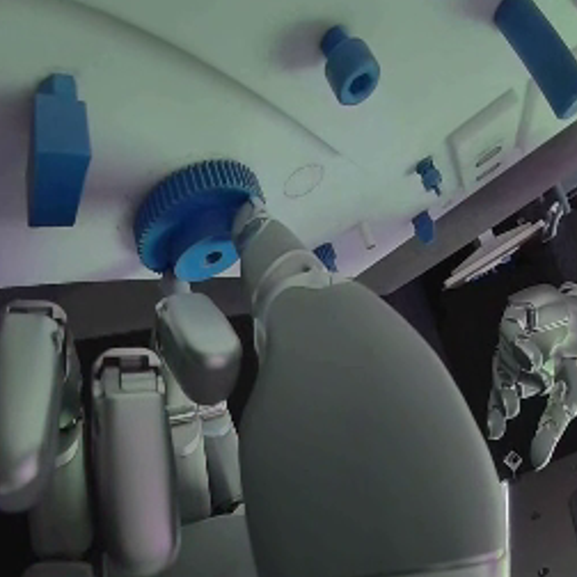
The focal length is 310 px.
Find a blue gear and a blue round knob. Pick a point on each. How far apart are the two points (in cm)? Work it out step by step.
Blue gear: pixel (186, 223), depth: about 11.7 cm
Blue round knob: pixel (353, 69), depth: about 6.3 cm
Offset across the image: about 5.4 cm
Depth offset = 11.7 - 6.3 = 5.4 cm
Straight-line distance = sqrt(offset across the image^2 + depth offset^2) = sqrt(5.4^2 + 5.4^2) = 7.6 cm
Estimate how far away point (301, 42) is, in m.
0.067
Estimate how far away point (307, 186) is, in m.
0.157
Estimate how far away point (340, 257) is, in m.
0.294
